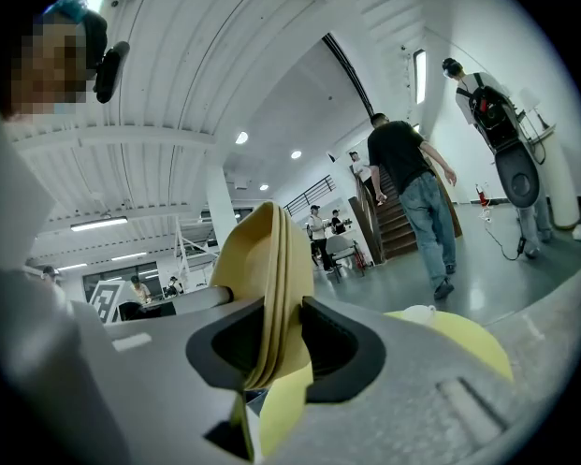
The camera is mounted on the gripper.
Q: Can you tell me which is farther away, point (212, 168) or point (245, 169)?
A: point (245, 169)
Q: What's the depth to point (396, 212)? In metres, please. Roughly is fine. Number only.
A: 2.7
Q: I need to know which is nearer the camera, point (190, 247) or point (232, 113).
A: point (232, 113)
Q: What is the distance between the camera and point (356, 129)? In metres, please. Roughly is fine. Number only.
A: 5.5
